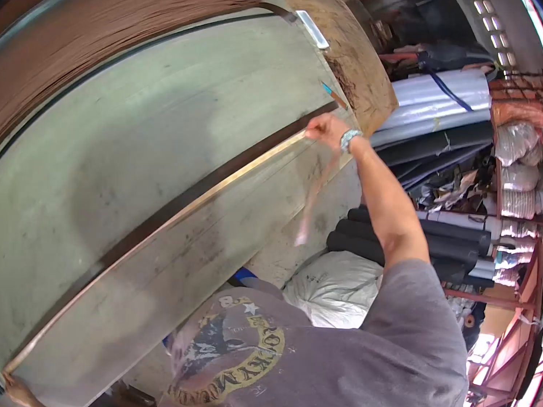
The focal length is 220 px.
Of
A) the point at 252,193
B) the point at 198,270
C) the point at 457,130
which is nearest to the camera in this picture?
the point at 198,270

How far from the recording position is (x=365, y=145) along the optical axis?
0.404 meters

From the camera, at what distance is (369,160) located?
1.281ft

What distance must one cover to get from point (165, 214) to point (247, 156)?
9.10 inches

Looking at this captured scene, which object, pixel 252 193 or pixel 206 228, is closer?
pixel 206 228

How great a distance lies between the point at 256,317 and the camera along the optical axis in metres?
0.331

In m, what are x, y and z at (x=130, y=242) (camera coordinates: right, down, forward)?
(-0.276, 0.073, 0.369)

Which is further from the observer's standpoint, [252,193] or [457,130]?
[457,130]

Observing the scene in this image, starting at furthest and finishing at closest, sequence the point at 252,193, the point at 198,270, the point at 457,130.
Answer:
the point at 457,130, the point at 252,193, the point at 198,270

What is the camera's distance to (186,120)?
0.430 metres

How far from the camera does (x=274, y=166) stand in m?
0.556

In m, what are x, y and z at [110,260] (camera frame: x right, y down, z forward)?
(-0.312, 0.105, 0.339)

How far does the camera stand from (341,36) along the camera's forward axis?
30.59 inches

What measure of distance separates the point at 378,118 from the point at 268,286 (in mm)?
861

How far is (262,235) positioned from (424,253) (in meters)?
0.363

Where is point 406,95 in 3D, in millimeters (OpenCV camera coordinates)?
(1265, -1029, 1642)

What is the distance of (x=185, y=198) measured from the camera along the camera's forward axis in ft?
1.443

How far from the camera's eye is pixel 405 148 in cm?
206.2

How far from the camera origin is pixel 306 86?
61.1 centimetres

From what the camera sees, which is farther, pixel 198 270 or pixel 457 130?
pixel 457 130

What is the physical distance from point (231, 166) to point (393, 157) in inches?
92.56

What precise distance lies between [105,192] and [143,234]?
116mm

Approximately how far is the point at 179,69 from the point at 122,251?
0.409 meters
